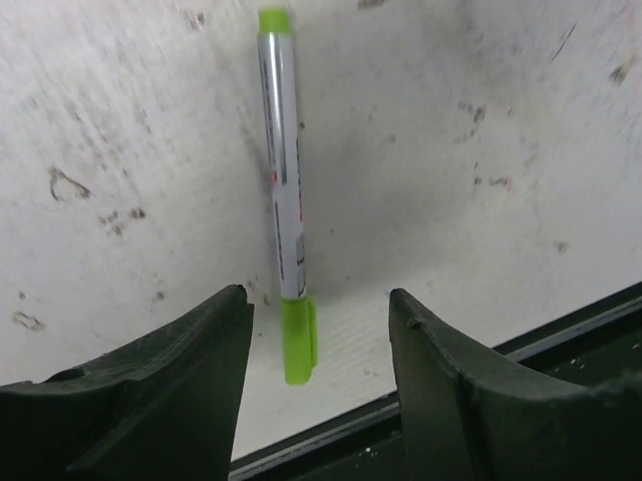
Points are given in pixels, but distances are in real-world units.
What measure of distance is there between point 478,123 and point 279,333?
4.54 inches

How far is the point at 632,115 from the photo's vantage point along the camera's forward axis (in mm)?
164

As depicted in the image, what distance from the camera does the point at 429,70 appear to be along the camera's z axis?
15.0 centimetres

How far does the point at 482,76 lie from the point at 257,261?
10.7cm

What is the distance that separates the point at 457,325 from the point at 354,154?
9.2cm

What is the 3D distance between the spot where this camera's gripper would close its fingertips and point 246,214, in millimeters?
41

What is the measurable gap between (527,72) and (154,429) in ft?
0.52

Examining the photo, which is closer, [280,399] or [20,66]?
[20,66]

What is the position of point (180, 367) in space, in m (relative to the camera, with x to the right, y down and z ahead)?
(-0.027, 0.025, 0.084)

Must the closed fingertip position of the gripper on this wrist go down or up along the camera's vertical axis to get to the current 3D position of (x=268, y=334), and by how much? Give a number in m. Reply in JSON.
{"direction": "down", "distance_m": 0.021}

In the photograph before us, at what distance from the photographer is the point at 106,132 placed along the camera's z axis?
14.7cm

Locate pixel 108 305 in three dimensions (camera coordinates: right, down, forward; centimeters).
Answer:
(-8.3, 2.5, 17.1)

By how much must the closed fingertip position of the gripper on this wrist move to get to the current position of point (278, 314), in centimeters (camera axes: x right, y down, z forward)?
(-1.6, 1.2, 3.2)

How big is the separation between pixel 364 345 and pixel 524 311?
0.07 meters

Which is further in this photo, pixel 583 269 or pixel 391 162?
pixel 583 269

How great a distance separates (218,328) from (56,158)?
0.295ft

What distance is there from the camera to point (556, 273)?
0.618ft

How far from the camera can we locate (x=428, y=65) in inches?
5.87

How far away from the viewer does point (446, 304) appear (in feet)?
0.62

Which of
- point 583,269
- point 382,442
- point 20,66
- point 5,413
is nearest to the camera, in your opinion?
point 5,413

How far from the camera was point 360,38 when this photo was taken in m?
0.14

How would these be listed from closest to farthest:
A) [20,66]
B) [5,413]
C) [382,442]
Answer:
[5,413] < [20,66] < [382,442]

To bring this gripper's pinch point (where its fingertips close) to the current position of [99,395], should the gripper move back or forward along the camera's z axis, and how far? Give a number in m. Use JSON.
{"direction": "back", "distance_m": 0.093}

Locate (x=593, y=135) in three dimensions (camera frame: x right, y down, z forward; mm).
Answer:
(106, -41, 165)

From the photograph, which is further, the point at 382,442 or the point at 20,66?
the point at 382,442

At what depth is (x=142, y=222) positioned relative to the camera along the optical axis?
0.526ft

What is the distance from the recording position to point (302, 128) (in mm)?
153
